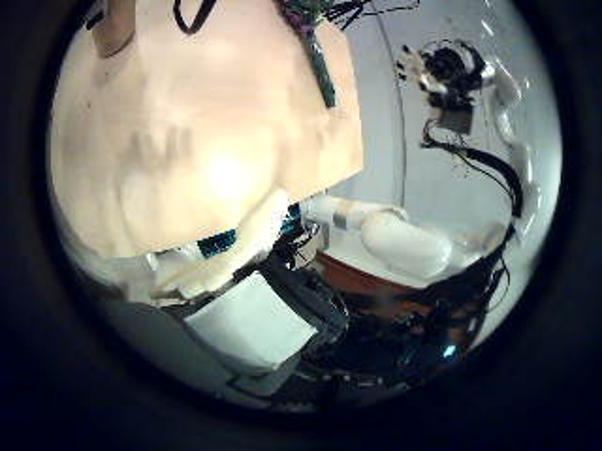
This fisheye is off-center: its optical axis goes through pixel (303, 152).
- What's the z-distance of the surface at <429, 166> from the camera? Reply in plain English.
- The camera is 80.1 cm from the surface at <429, 166>.
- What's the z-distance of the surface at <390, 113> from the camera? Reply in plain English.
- The camera is 95.6 cm from the surface at <390, 113>.
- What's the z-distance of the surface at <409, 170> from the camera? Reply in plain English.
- The camera is 91.3 cm from the surface at <409, 170>.
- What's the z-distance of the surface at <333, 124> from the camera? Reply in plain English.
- The camera is 52.3 cm from the surface at <333, 124>.
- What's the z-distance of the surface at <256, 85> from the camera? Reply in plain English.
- The camera is 30.8 cm from the surface at <256, 85>.
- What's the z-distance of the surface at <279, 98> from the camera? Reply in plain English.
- The camera is 35.3 cm from the surface at <279, 98>.
